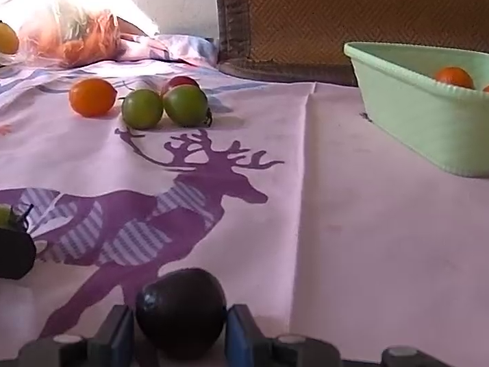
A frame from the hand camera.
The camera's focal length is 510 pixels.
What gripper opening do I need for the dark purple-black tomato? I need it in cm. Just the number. 2.5
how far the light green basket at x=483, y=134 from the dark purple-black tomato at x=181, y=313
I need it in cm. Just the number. 20.9
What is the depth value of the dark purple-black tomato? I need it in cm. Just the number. 13.8
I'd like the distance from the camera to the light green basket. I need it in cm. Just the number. 24.4
